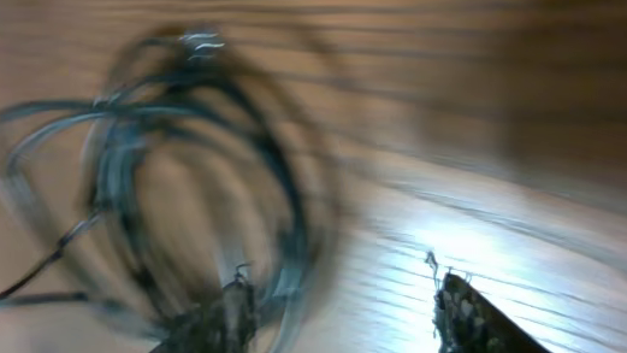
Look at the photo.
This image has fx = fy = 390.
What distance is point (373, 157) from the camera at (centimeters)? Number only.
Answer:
14.8
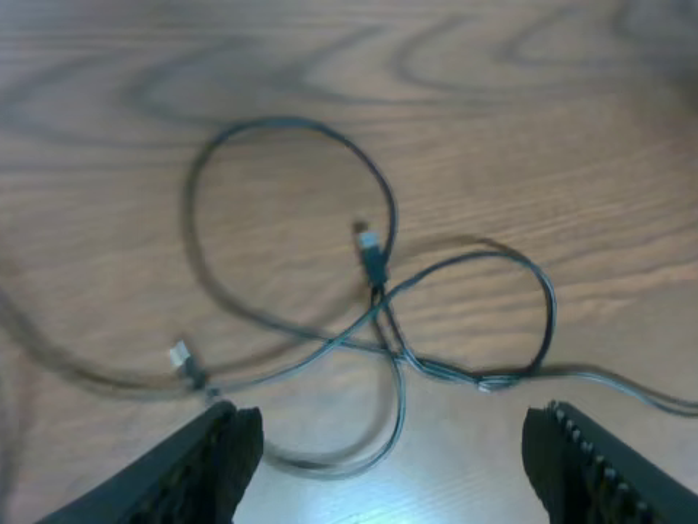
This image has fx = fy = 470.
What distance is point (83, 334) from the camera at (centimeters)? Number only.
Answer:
32.3
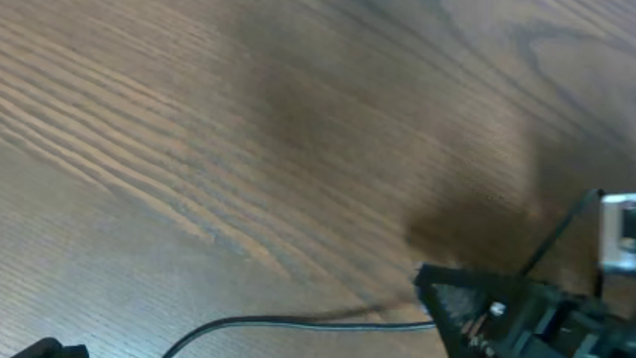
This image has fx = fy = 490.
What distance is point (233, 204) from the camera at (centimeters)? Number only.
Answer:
34.3
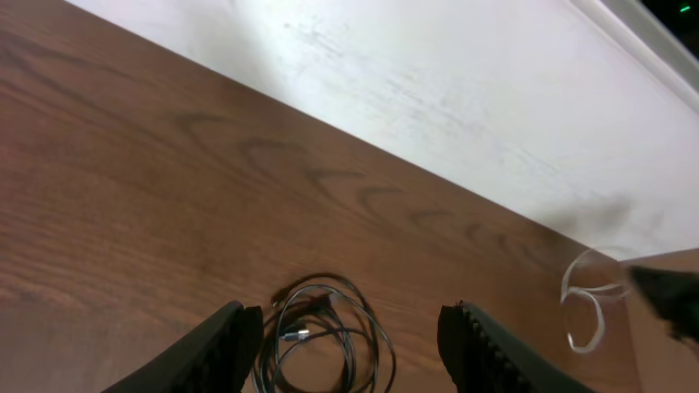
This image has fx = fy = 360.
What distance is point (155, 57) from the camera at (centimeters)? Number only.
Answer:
48.8
